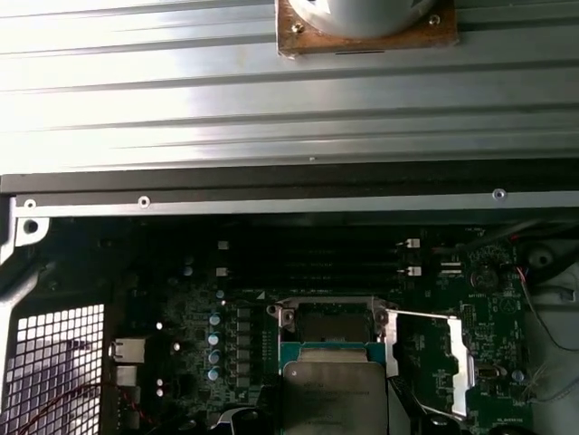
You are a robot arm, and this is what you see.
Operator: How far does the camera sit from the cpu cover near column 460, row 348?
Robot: approx. 21.5 cm
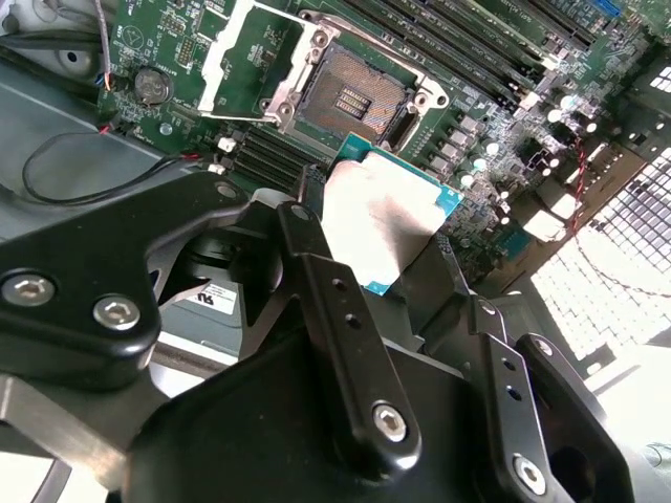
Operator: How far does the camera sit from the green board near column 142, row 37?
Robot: approx. 24.0 cm
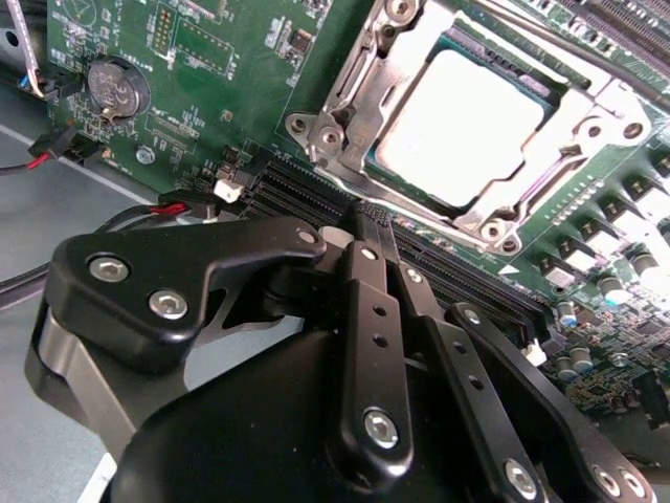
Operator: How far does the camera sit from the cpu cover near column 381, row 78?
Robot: approx. 12.7 cm
